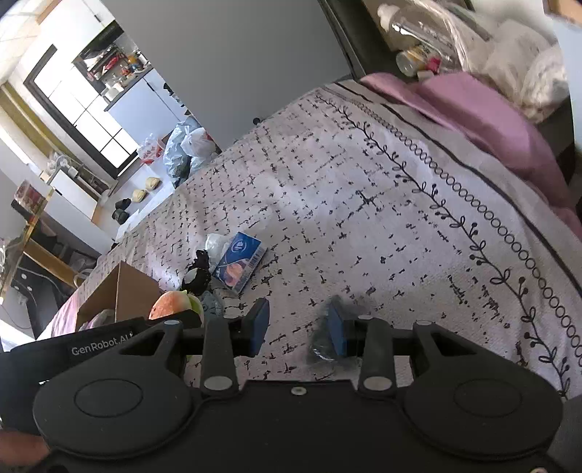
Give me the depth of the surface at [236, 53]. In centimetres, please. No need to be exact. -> 114 centimetres
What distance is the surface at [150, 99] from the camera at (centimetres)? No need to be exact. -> 201 centimetres
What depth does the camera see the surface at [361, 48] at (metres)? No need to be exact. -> 0.48 metres
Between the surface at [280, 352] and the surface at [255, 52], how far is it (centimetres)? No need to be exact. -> 144 centimetres
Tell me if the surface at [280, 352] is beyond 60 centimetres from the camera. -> no
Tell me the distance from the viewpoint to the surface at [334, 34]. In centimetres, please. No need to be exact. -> 121 centimetres
